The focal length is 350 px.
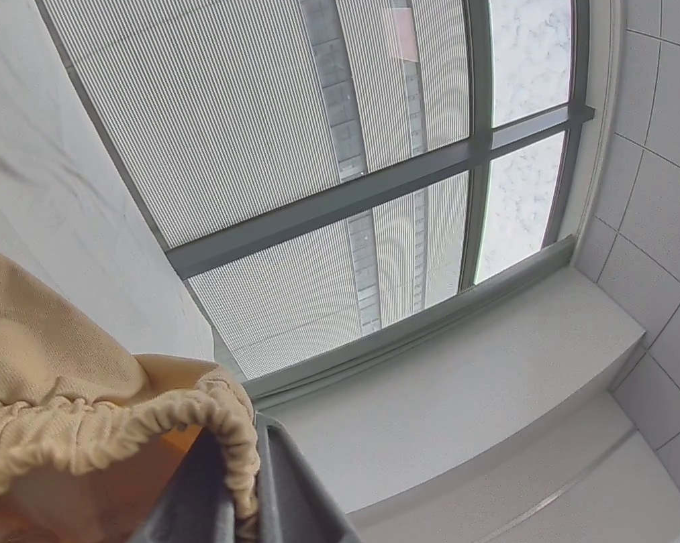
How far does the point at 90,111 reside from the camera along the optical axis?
2.868 ft

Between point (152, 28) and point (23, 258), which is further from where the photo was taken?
point (152, 28)

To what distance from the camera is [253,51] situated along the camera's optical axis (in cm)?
103.1

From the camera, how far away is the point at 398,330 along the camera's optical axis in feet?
7.07

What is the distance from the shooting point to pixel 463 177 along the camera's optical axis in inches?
71.52

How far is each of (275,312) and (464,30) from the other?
161.6cm

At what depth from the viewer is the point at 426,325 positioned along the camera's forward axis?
2177mm

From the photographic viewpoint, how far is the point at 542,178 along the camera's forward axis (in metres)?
2.15

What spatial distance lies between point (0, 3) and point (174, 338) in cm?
105.7

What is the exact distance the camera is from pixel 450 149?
1724 millimetres

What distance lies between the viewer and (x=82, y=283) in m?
0.54

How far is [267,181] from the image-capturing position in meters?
1.40

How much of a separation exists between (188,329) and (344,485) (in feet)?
3.99

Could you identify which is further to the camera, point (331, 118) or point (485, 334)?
point (485, 334)

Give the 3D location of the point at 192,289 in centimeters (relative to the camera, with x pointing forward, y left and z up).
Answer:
(143.8, 64.3, -8.6)

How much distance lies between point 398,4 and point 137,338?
1.46m

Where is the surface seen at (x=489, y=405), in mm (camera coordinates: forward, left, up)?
(1973, -882, -762)

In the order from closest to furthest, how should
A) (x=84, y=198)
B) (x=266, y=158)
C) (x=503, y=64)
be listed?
(x=84, y=198)
(x=266, y=158)
(x=503, y=64)

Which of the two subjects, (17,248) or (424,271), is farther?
(424,271)

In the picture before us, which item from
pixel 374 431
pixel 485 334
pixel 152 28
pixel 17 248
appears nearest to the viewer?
pixel 17 248

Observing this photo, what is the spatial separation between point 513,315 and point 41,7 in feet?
9.46

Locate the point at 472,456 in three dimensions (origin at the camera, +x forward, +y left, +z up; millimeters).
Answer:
(1795, -750, -984)

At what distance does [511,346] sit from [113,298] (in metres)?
2.26
